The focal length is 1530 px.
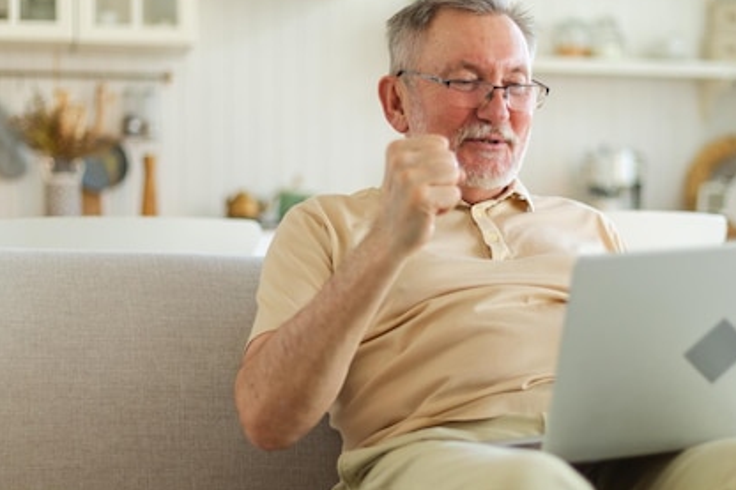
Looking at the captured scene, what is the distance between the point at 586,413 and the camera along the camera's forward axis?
1568 millimetres

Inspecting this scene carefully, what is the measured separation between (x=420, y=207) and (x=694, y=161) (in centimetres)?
409

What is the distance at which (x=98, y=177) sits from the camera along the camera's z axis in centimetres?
520

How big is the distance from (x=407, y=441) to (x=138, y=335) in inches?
22.8

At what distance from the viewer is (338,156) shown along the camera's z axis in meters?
5.31

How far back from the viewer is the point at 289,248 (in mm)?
1968

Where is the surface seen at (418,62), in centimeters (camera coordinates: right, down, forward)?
(7, -26, 217)

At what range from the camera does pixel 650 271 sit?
1.48 metres

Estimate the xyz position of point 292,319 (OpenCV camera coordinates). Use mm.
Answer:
(-86, 85, 1759)

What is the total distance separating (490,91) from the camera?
2.12 m

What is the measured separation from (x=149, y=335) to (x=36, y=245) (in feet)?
2.47

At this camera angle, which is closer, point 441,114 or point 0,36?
point 441,114

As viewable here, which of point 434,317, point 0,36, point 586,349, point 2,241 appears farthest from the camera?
point 0,36

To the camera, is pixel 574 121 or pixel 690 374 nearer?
pixel 690 374

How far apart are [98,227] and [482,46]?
1.03 metres

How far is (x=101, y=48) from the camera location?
5162mm

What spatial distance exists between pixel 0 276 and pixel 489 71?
30.1 inches

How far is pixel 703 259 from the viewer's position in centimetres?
149

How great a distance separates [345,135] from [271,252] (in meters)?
3.36

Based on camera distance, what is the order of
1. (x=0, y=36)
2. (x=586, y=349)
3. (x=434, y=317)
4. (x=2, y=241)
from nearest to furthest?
(x=586, y=349)
(x=434, y=317)
(x=2, y=241)
(x=0, y=36)

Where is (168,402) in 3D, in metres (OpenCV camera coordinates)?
(-0.29, 0.23, 2.21)

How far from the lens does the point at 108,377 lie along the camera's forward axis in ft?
7.22

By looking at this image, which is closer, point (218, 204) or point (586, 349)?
point (586, 349)
